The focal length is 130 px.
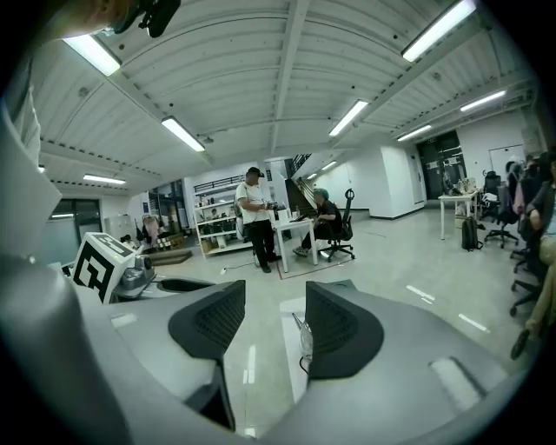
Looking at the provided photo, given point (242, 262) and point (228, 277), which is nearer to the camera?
point (228, 277)

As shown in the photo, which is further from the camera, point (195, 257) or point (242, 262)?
point (195, 257)

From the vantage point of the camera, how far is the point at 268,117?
2292 millimetres

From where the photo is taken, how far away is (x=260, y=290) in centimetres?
161.9

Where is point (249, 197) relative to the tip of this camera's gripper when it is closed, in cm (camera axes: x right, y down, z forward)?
(-41.2, -38.6, 189.6)

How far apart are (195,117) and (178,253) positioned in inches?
153.28

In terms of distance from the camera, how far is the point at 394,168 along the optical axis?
3207mm

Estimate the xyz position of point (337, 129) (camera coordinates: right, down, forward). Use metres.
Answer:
(1.283, -1.904, 2.311)

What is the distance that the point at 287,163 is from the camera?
6.194 m

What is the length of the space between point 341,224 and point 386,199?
9.665 ft

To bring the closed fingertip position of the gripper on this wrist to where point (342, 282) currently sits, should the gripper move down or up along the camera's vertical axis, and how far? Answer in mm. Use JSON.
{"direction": "down", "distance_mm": 337}

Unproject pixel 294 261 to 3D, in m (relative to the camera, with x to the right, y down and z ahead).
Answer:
(0.336, 0.777, 2.347)

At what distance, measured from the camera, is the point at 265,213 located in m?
2.186

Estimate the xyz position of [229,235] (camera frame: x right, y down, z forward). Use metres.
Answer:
(-1.514, 0.543, 4.083)

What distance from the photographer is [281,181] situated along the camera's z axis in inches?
228.25

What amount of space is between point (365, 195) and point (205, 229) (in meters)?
5.515

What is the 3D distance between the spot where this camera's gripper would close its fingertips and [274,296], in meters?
1.609

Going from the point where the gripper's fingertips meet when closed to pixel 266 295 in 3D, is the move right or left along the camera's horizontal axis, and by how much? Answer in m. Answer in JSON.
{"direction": "left", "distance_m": 0.123}

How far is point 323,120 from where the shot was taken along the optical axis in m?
2.568

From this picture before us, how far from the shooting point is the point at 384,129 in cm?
285.9

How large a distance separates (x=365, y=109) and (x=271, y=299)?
3.933 meters

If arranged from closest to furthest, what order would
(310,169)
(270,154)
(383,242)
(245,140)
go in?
(383,242) → (245,140) → (270,154) → (310,169)

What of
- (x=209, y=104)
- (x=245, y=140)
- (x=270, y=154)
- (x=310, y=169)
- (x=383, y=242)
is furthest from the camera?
(x=310, y=169)

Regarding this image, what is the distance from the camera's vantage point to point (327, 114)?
2.348m

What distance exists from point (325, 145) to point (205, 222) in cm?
440.1

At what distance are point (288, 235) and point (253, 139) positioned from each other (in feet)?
9.540

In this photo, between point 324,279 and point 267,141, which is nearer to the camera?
point 324,279
